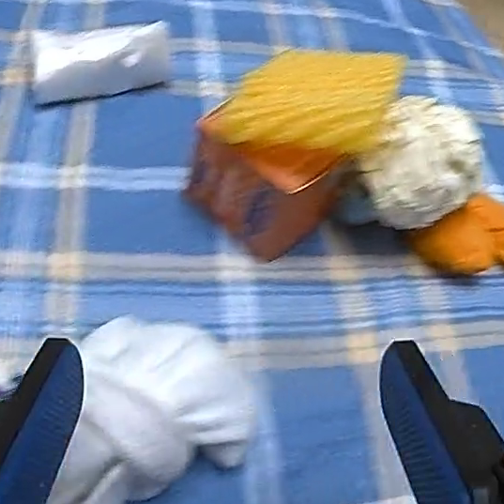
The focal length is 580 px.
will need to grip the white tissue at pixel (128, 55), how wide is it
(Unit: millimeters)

Around 33 mm, I'd say.

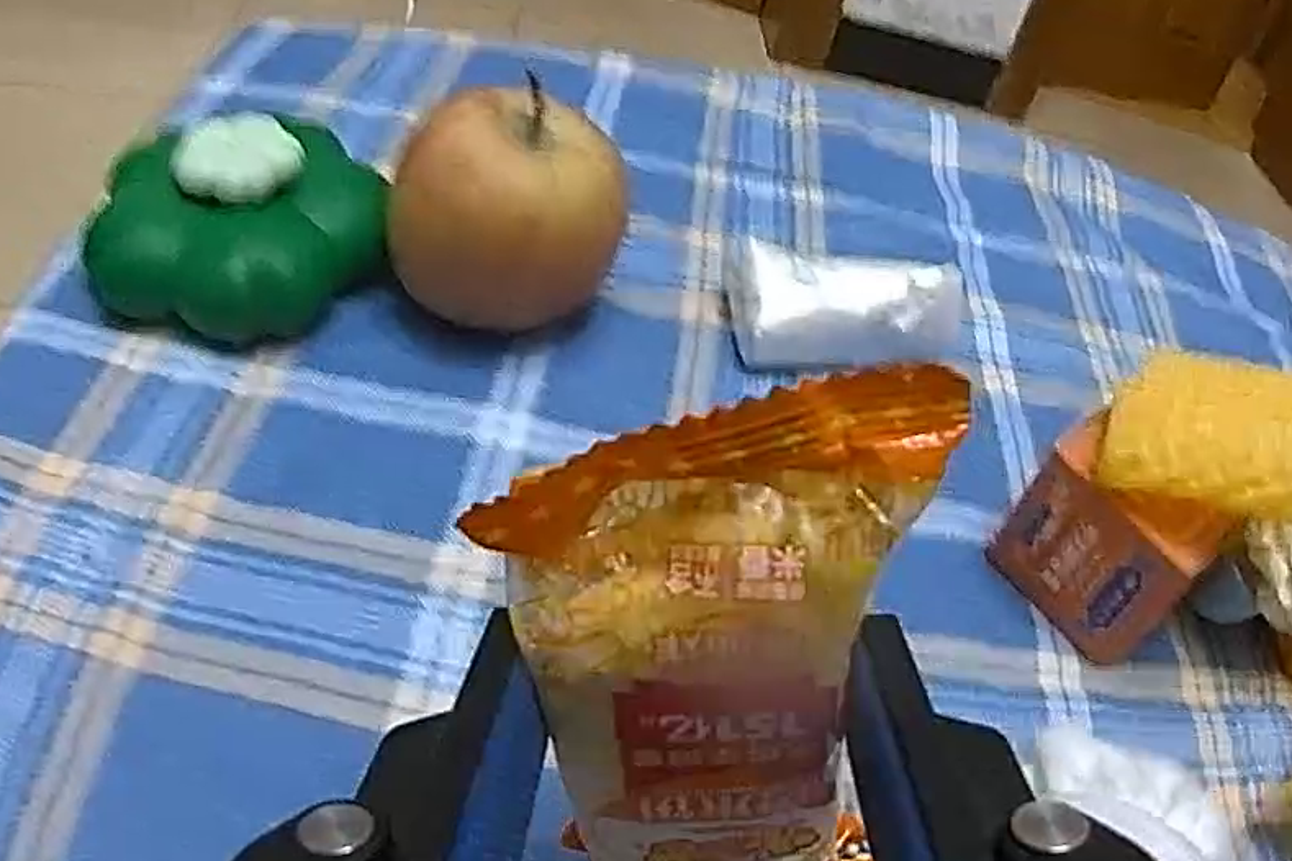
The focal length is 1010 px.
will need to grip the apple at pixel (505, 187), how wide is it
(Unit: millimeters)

Around 65 mm, I'd say.

